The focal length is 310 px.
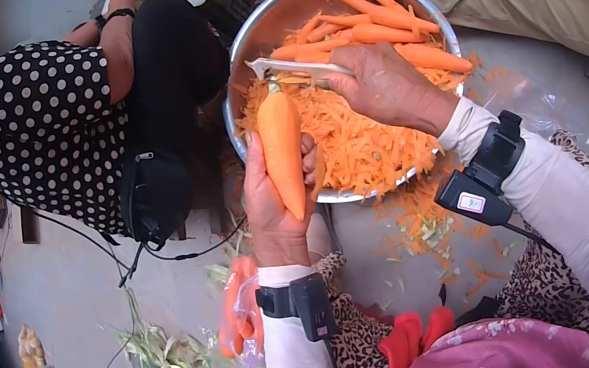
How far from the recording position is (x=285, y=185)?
1.037ft

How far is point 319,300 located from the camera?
28.9cm

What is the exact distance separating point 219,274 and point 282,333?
2.071ft

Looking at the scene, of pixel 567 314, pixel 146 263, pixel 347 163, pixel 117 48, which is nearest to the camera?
pixel 567 314

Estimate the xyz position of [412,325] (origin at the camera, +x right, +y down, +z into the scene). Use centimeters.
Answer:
(19.3, 23.8, 45.8)

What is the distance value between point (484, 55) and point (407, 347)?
0.687 m

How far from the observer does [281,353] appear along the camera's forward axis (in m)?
0.313

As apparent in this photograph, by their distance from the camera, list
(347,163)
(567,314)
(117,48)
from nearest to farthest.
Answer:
(567,314) < (117,48) < (347,163)

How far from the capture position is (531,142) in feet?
0.666

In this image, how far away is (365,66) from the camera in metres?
0.261

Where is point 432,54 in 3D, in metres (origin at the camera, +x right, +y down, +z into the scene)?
(0.275, -0.261, 0.544)

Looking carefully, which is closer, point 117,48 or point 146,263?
point 117,48

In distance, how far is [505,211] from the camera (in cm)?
22.9

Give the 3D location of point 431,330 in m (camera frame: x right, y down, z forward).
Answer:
(0.226, 0.249, 0.449)

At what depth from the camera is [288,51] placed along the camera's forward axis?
0.741 metres

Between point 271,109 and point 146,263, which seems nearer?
point 271,109

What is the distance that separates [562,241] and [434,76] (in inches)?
17.68

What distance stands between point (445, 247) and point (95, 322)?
1.611 m

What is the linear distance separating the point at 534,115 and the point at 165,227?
84.9 centimetres

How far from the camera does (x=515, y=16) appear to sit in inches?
18.88

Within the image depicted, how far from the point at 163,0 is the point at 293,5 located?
375 millimetres

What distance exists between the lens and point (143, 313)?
110.9cm
